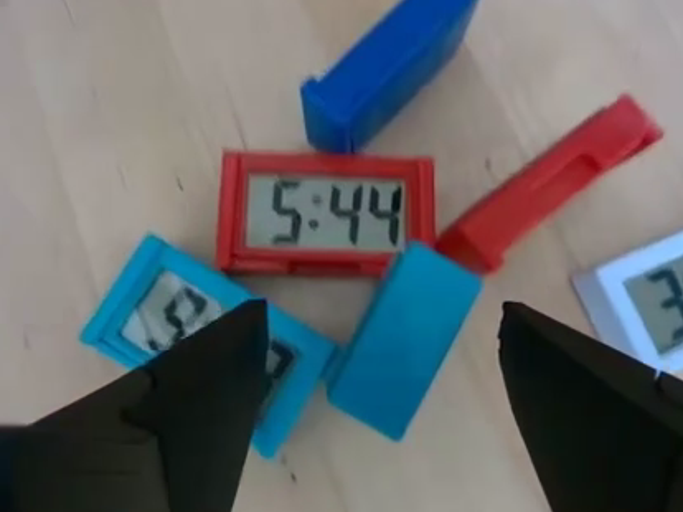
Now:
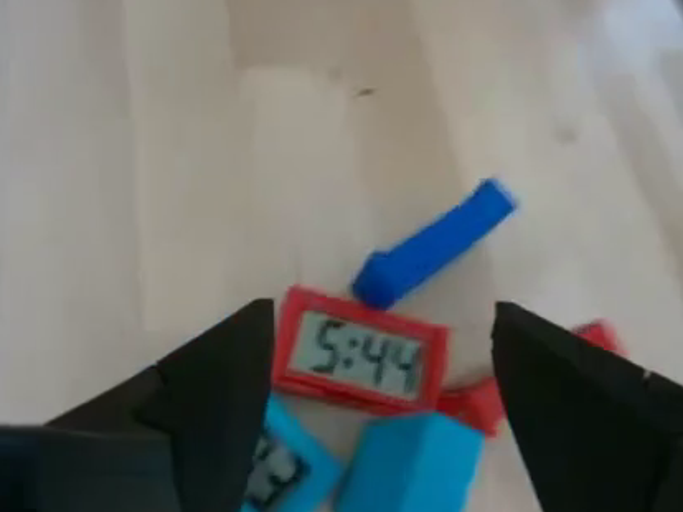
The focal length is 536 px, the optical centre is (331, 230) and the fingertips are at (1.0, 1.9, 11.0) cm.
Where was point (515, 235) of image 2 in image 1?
[503, 20]
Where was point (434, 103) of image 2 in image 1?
out of view
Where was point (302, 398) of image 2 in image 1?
[272, 277]
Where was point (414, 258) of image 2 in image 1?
[365, 73]
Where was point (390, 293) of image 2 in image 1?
[348, 130]
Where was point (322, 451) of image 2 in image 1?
[308, 331]
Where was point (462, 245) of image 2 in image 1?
[425, 43]
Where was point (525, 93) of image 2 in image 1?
out of view
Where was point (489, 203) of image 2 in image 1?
out of view
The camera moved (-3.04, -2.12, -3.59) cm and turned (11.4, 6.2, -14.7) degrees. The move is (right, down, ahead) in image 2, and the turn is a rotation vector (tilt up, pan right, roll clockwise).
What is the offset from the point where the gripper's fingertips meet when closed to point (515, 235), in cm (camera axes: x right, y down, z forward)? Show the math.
In image 1: (503, 20)
Lens distortion: small
Corrected for the turn = (503, 20) rotated by (-11.4, -6.2, 14.7) degrees = (465, 178)
Shift in y = 178 - 235 = -57 px
Pixels from centre = 178 - 230 = -52 px
Depth = (focal length * move down - pixels from centre * move ahead) / shift = (536 * (-2.12) - (-52) * (-3.59)) / (-57) = (-1136.32 - 186.68) / (-57) = -1323 / (-57) = 23.2 cm
Right of the camera = (x - centre x) * depth / focal length = (515 - 331) * 23.2 / 536 = 8.0 cm
Down from the camera = (y - centre y) * depth / focal length = (235 - 230) * 23.2 / 536 = 0.2 cm
Offset = (right, down, depth) - fingertips = (8.0, 0.2, 23.2) - (1.0, 1.9, 11.0) = (7.0, -1.7, 12.2) cm
Between the fingers? no
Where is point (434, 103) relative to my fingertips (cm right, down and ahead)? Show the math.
In image 1: out of view, so can't triangulate
Estimated depth ~ 26.1 cm
Right of the camera = (x - centre x) * depth / focal length = (434 - 331) * 26.1 / 536 = 5.0 cm
Down from the camera = (y - centre y) * depth / focal length = (103 - 230) * 26.1 / 536 = -6.2 cm
Offset = (right, down, depth) - fingertips = (5.0, -6.2, 26.1) - (1.0, 1.9, 11.0) = (4.0, -8.1, 15.1) cm
Between the fingers? no
